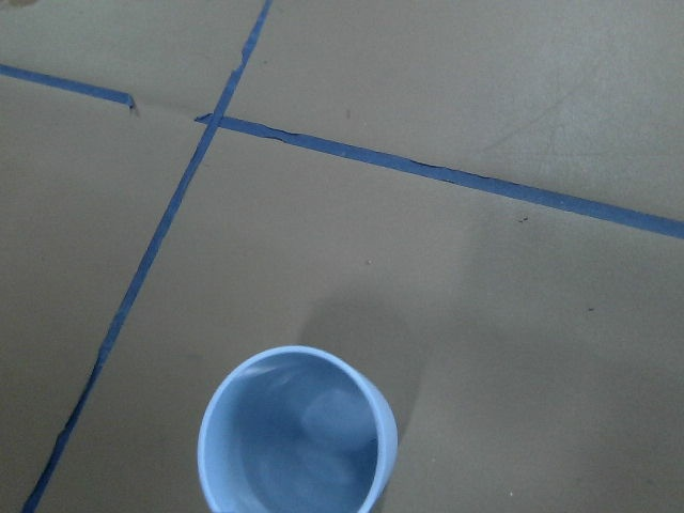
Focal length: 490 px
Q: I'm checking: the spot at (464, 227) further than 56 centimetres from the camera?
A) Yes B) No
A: B
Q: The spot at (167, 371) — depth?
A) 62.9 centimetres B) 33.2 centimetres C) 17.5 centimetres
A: B
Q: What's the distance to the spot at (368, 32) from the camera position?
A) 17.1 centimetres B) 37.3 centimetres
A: B
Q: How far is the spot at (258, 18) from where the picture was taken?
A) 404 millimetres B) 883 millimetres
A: A
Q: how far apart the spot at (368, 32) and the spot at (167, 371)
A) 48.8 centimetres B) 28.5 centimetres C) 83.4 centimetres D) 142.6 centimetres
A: B
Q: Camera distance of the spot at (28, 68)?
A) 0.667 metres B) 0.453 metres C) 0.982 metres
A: B
